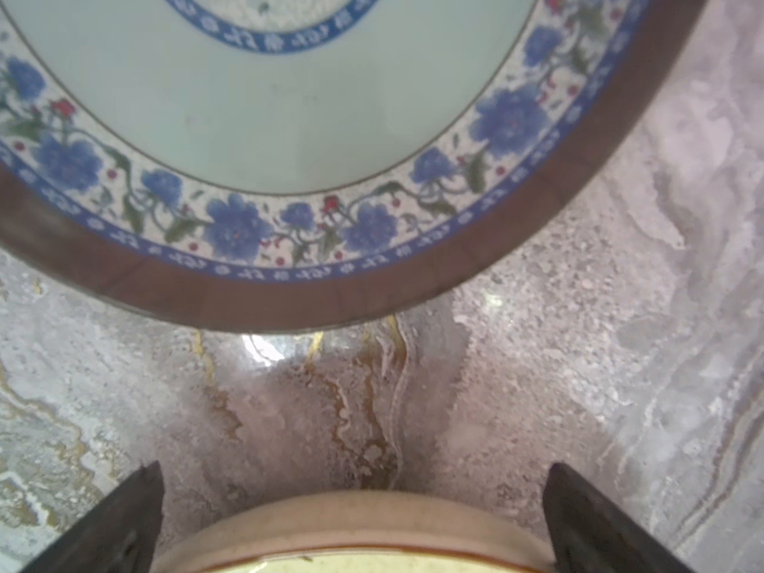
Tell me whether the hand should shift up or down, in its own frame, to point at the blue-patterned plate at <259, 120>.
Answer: Up.
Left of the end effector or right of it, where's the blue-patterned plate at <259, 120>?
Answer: Left.
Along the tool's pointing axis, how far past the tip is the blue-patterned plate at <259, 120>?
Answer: 0.025 m.
